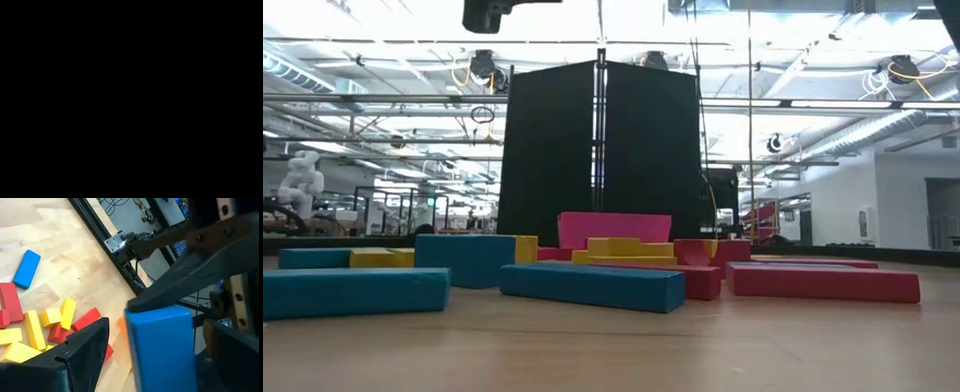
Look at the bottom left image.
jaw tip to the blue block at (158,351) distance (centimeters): 3
